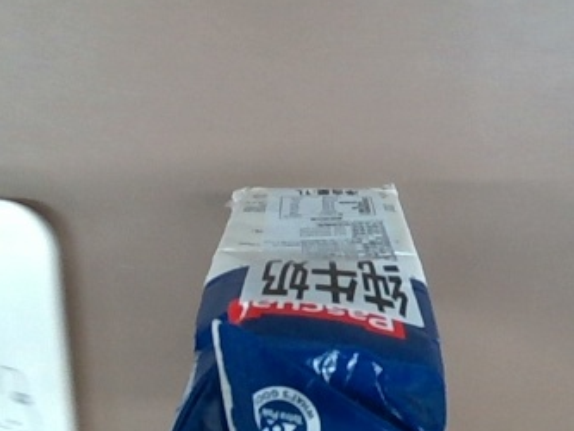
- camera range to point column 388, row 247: 19.8 centimeters
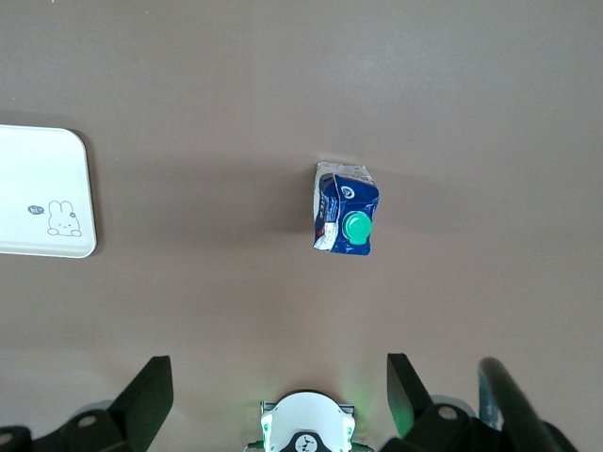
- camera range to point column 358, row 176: 47.3 centimeters
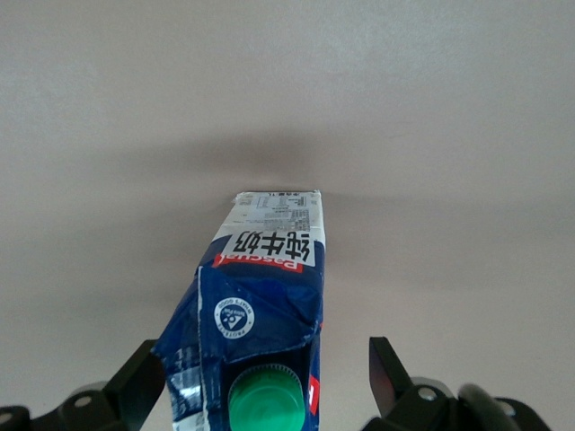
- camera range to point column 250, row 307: 15.3 centimeters
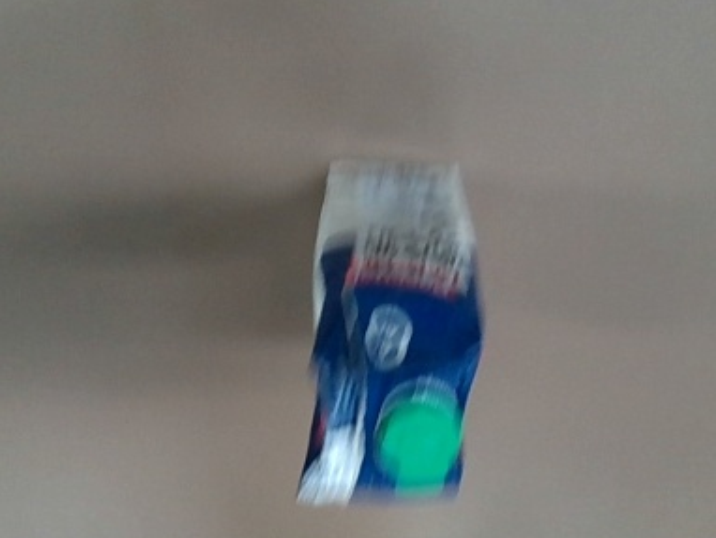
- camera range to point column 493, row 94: 41.3 centimeters
